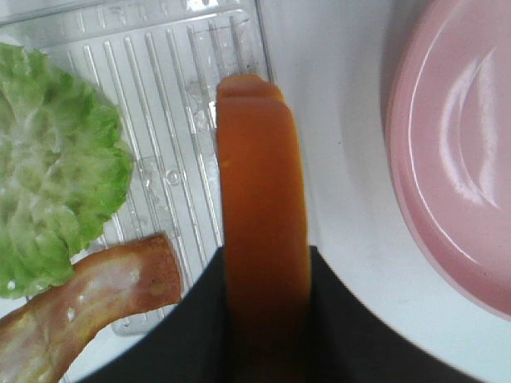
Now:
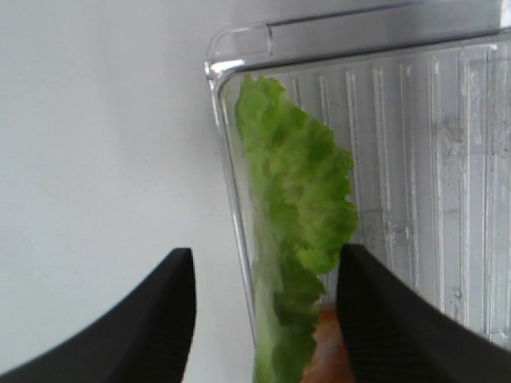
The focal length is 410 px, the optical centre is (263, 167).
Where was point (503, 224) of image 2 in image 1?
hidden
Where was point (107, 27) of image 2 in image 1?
out of view
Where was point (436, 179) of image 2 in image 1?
[191, 127]
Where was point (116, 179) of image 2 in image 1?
out of view
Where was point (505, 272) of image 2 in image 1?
hidden
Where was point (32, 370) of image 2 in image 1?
on the gripper
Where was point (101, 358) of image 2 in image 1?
on the gripper
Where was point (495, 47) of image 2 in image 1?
[213, 18]
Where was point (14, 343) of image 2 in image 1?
out of view
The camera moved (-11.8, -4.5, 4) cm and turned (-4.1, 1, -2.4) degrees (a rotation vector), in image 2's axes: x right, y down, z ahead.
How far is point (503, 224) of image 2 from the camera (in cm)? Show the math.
In image 1: hidden, so can't triangulate
Depth by eye ≈ 18.6 cm
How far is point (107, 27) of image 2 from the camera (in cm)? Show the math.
In image 1: out of view, so can't triangulate
Depth by eye ≈ 16.7 cm
